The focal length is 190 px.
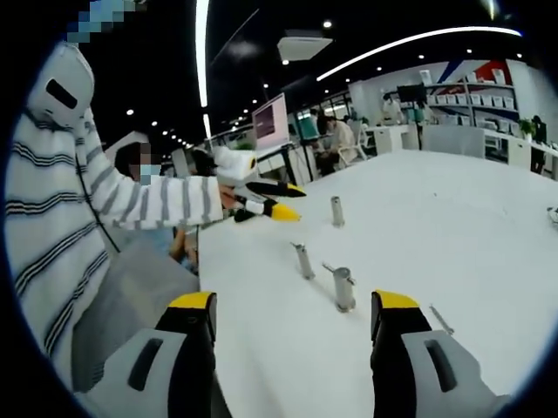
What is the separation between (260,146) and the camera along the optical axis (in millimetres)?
1001

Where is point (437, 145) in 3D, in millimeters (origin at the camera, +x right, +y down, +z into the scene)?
(859, -386, 757)

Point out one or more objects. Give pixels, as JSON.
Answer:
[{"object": "striped sleeve", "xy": [132, 205]}, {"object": "loose cotter pin", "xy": [440, 320]}]

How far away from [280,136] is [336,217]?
1.939ft

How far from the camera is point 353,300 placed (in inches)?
7.97

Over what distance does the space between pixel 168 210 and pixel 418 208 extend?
0.546 m

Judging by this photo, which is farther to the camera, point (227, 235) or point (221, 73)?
point (221, 73)

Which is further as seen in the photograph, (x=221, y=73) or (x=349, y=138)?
(x=221, y=73)

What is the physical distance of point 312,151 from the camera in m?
2.280

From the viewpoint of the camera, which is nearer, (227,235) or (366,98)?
(227,235)

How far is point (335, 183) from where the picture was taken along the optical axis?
67.1 centimetres

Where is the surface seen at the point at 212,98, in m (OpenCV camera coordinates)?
(-1.945, -2.907, 3.769)

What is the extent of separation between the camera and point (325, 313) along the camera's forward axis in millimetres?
210

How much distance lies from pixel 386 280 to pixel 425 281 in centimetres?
6.1

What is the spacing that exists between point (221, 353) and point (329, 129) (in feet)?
7.991

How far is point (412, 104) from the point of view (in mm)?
2703

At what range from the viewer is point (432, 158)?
26.05 inches

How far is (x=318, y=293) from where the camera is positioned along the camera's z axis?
0.247m
